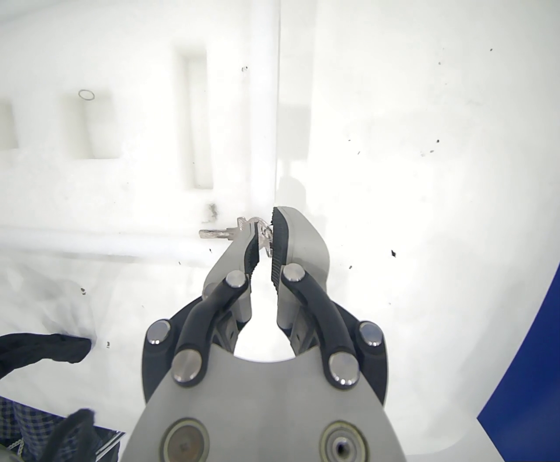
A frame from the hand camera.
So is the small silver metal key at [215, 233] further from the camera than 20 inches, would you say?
No.
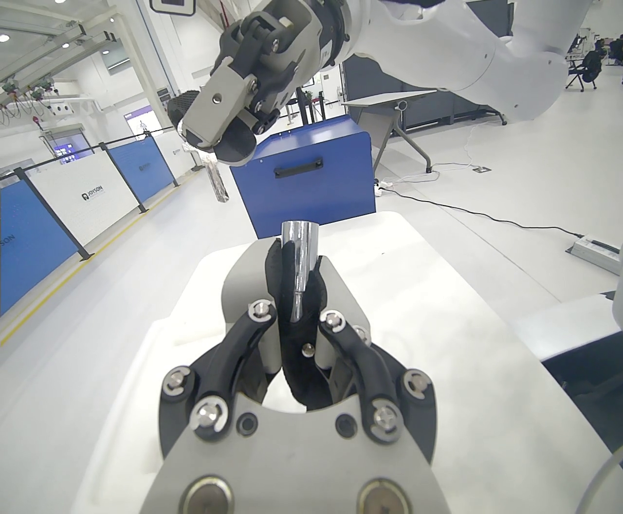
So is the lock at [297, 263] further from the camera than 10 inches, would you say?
No.
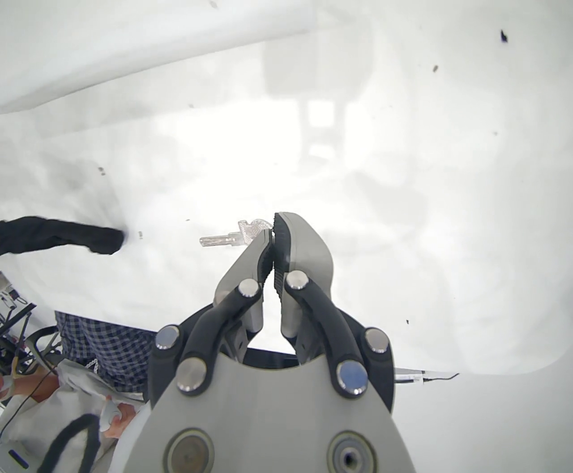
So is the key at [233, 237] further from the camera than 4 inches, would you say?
Yes.
